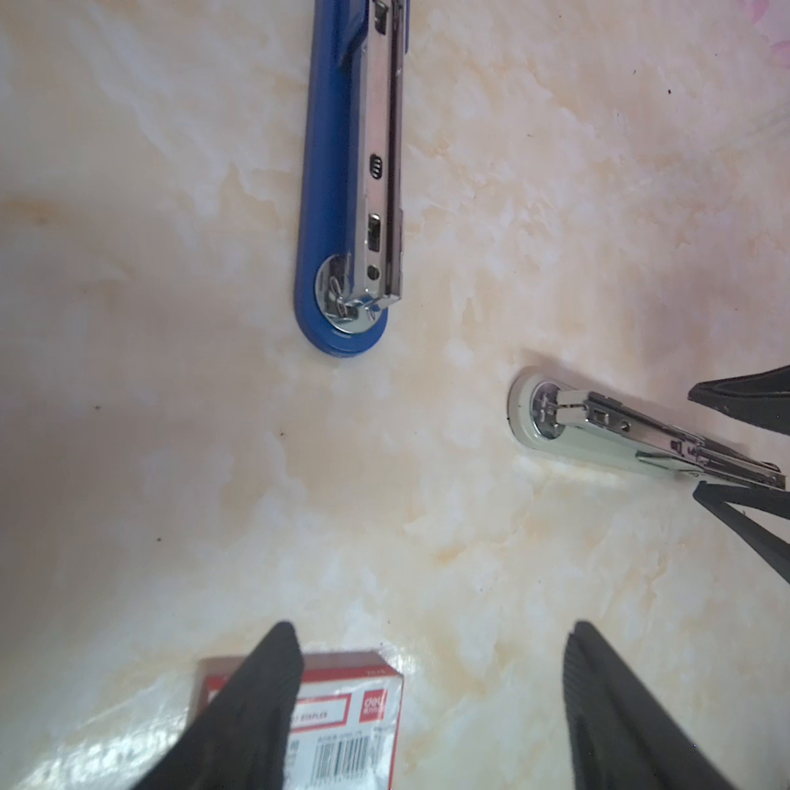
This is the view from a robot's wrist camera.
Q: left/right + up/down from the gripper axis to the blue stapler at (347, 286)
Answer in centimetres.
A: left by 2.7cm; up by 5.0cm
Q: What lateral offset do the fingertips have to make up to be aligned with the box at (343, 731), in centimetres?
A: left by 2.9cm
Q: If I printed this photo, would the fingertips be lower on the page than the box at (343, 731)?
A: no
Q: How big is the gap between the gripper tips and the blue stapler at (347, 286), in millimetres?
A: 108mm
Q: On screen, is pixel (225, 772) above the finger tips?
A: no
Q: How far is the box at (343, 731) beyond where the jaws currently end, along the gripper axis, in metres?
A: 0.027m
